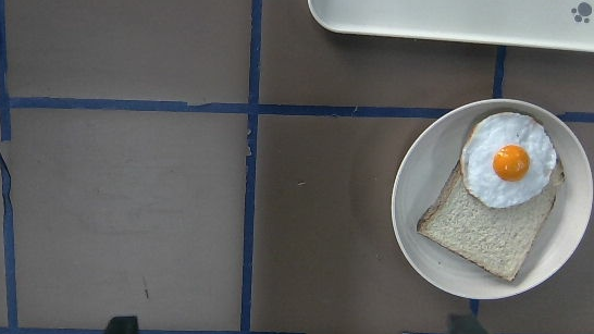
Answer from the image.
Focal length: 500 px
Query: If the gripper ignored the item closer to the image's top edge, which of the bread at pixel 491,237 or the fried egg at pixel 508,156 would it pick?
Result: The bread
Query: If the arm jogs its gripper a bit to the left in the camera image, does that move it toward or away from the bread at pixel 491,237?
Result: Away from
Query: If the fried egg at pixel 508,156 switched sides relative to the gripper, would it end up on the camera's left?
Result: Yes
